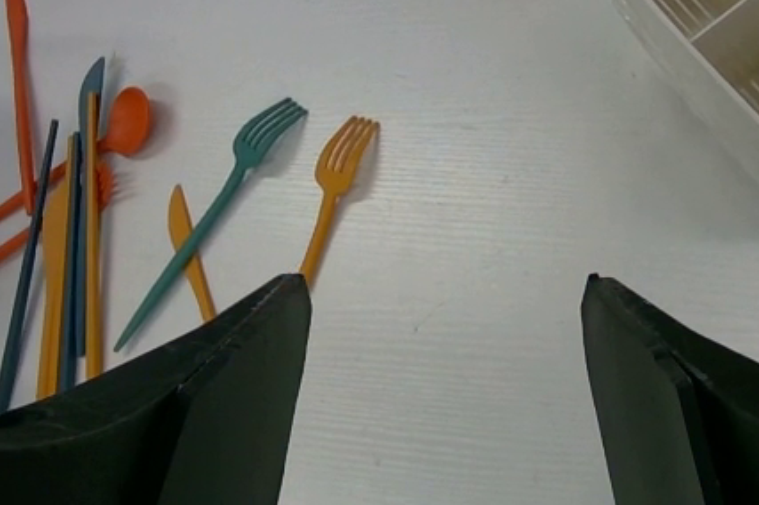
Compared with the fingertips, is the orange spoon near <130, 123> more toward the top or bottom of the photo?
Top.

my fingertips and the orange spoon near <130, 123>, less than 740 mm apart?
Yep.

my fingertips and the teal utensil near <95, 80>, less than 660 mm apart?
Yep.

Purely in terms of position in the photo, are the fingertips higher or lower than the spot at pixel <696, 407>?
Higher.

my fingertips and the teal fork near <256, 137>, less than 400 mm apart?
Yep.

